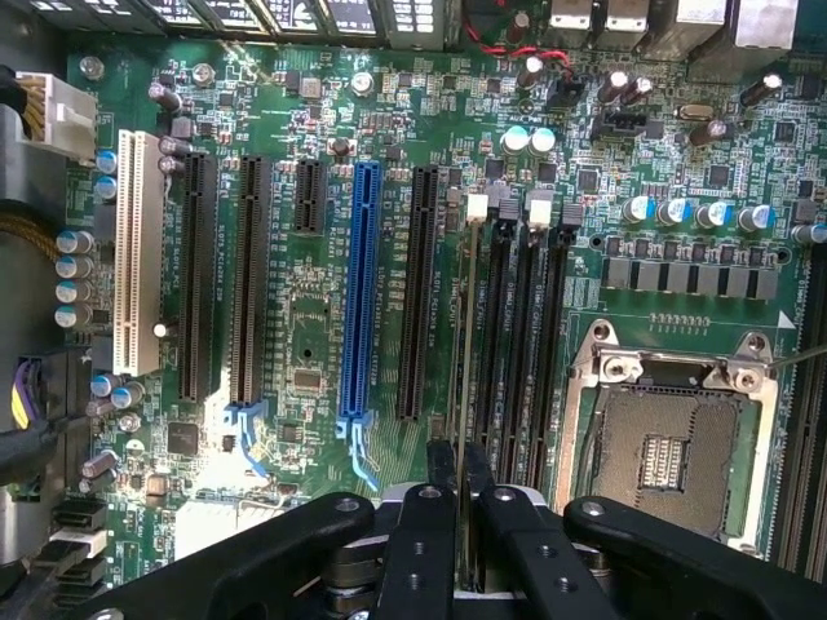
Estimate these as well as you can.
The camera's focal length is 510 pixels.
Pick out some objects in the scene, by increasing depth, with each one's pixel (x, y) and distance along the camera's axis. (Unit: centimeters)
- white power connector: [69, 129]; 17.1 cm
- green computer motherboard: [686, 204]; 17.4 cm

